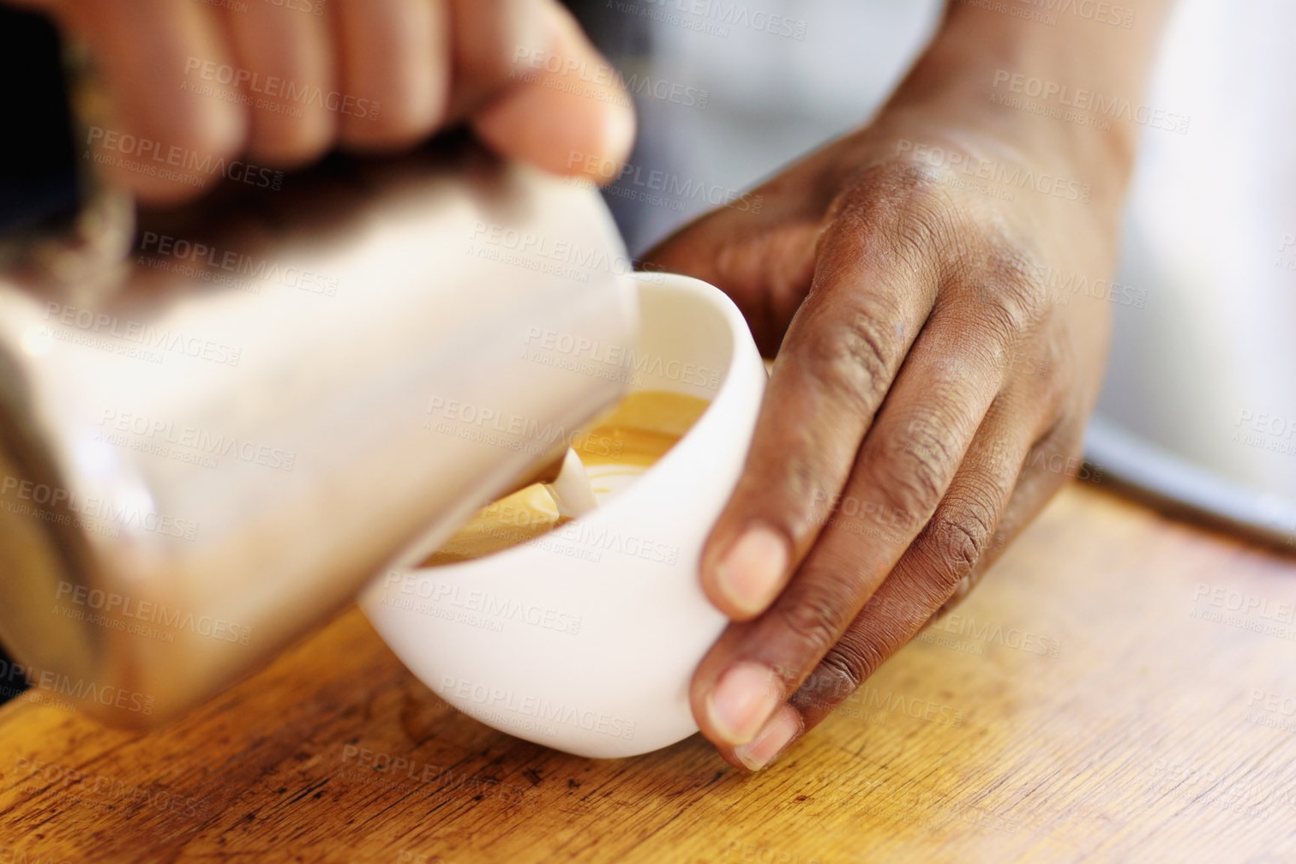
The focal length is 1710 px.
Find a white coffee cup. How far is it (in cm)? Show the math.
Position in the image: (606, 568)
Opposite edges: (501, 727), (741, 319)
Span in pixels = √((741 − 501)² + (727 − 319)²) = 473 px
Actual span ≈ 8.0 cm
Depth = focal length × actual span ÷ span in pixels = 1710 × 8.0 ÷ 473 = 28.9 cm
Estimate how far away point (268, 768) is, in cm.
31.9
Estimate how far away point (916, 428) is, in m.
0.318
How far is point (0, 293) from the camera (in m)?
0.209
